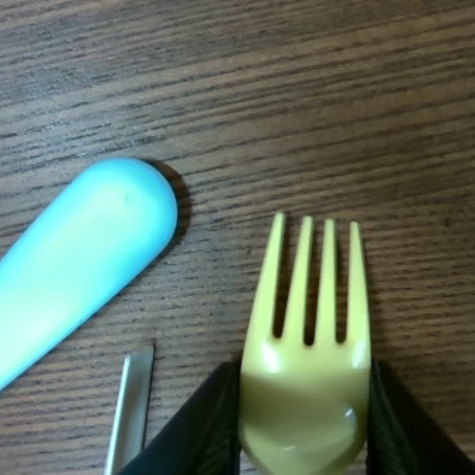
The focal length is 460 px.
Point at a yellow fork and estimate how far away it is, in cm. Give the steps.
Location: (304, 382)
Endpoints: (246, 342), (370, 351)
Span in pixels = sqrt((370 - 246)^2 + (351 - 342)^2) = 124 px
Actual span ≈ 2.5 cm
Depth = focal length * actual span / span in pixels = 460 * 2.5 / 124 = 9.3 cm
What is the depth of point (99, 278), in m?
0.091
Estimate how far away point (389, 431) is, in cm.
7.0
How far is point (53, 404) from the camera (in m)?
0.100
